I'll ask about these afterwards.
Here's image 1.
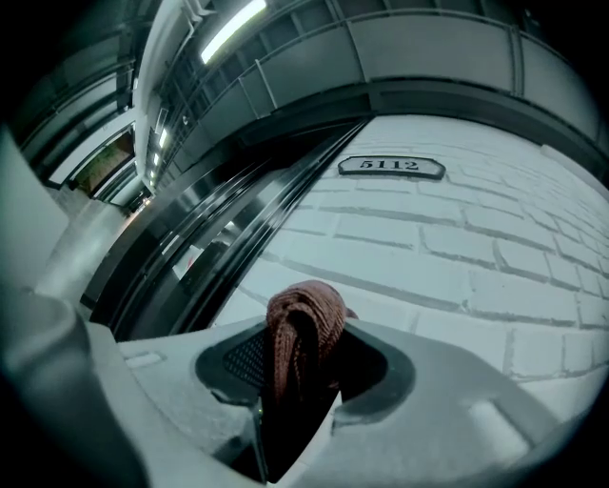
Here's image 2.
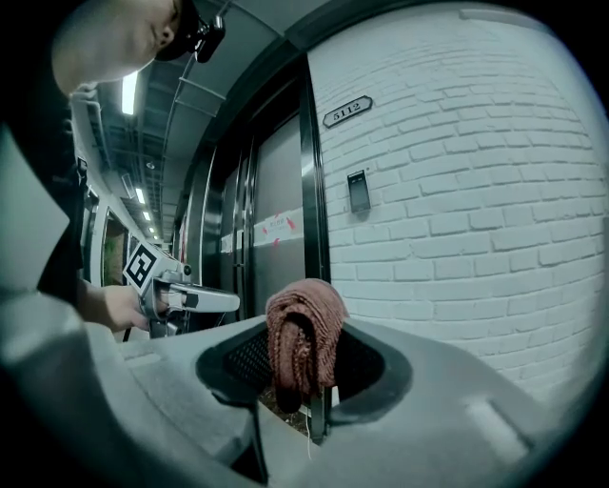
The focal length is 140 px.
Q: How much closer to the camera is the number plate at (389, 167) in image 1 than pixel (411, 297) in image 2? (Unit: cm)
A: 7.6 centimeters
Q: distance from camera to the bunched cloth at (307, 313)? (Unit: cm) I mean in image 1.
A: 7.3 centimeters
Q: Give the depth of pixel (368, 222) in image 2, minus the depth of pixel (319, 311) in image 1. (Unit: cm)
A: 40.6 centimeters
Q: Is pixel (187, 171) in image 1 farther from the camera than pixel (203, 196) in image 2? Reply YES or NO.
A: NO
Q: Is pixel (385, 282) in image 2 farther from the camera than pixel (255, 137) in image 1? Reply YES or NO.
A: NO
